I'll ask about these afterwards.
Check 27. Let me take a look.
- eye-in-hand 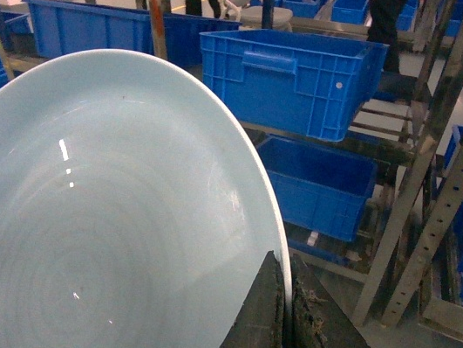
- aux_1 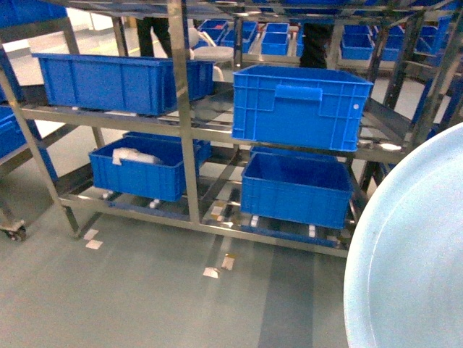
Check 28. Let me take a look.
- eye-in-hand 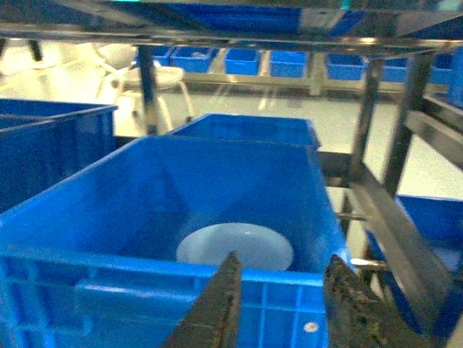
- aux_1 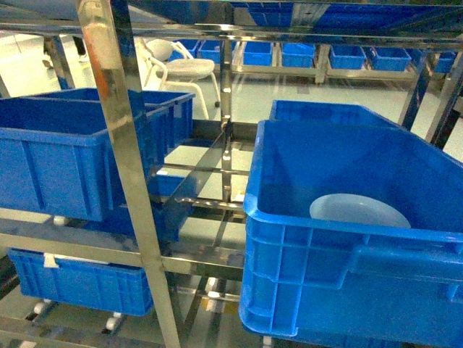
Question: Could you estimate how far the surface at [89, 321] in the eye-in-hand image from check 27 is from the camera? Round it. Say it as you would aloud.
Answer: Thirteen centimetres

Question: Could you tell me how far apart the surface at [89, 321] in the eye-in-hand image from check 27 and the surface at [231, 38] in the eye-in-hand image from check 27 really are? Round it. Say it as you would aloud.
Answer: Sixty-six centimetres

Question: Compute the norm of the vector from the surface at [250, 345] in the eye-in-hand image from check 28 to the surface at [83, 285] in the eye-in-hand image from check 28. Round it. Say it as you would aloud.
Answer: Fourteen centimetres

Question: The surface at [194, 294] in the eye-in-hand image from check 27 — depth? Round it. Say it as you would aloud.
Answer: Eleven centimetres

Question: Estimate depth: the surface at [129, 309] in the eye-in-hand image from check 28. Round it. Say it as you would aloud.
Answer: Twenty-eight centimetres

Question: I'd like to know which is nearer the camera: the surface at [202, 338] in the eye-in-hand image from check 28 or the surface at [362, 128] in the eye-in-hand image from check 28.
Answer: The surface at [202, 338] in the eye-in-hand image from check 28

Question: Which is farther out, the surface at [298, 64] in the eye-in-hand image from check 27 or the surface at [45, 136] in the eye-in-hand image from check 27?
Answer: The surface at [298, 64] in the eye-in-hand image from check 27

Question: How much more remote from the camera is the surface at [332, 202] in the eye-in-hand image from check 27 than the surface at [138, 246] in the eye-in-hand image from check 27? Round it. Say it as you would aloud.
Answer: Ninety-four centimetres

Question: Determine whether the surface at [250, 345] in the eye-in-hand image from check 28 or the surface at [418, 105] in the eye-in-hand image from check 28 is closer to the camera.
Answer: The surface at [250, 345] in the eye-in-hand image from check 28

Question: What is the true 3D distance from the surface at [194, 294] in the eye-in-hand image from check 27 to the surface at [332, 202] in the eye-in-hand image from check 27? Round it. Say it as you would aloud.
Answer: One hundred one centimetres

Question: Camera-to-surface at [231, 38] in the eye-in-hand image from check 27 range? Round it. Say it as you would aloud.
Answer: Seventy-one centimetres

